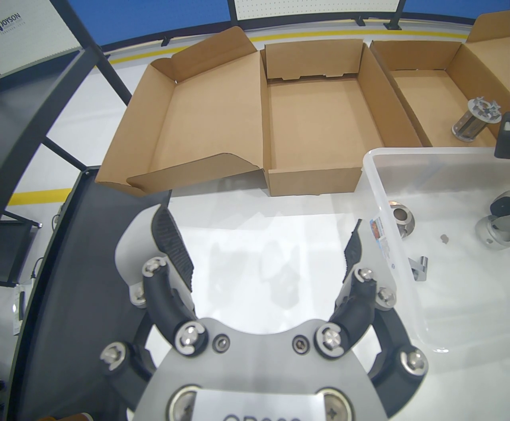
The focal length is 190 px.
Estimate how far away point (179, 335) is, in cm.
6.1
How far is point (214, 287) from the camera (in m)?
0.258
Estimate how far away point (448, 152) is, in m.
0.204
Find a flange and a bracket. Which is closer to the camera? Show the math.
Flange: pixel (403, 217), depth ~ 25.6 cm
Bracket: pixel (418, 267), depth ~ 22.5 cm
Compare the depths: 22.5 < 25.6
Answer: bracket
